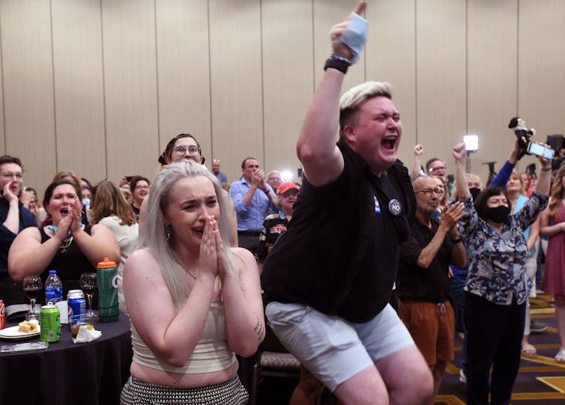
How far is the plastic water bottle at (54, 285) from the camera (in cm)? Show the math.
Opposite edges: (52, 270), (54, 304)
True size ≈ 15.1 cm
Size in pixels = √((54 - 52)² + (304 - 270)²) = 34 px
Focal length ≈ 510 px
Distance = focal length × true size / size in pixels = 510 × 15.1 / 34 = 226.5 cm
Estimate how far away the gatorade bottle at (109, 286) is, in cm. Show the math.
Opposite edges: (106, 258), (109, 322)
True size ≈ 28.7 cm
Size in pixels = √((109 - 106)² + (322 - 258)²) = 64 px
Distance = focal length × true size / size in pixels = 510 × 28.7 / 64 = 228.7 cm
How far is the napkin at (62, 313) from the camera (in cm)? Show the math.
Opposite edges: (61, 300), (63, 324)
True size ≈ 10.5 cm
Size in pixels = √((63 - 61)² + (324 - 300)²) = 24 px
Distance = focal length × true size / size in pixels = 510 × 10.5 / 24 = 223.1 cm
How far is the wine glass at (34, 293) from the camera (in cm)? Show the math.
Opposite edges: (25, 278), (36, 314)
True size ≈ 16.8 cm
Size in pixels = √((36 - 25)² + (314 - 278)²) = 38 px
Distance = focal length × true size / size in pixels = 510 × 16.8 / 38 = 225.5 cm
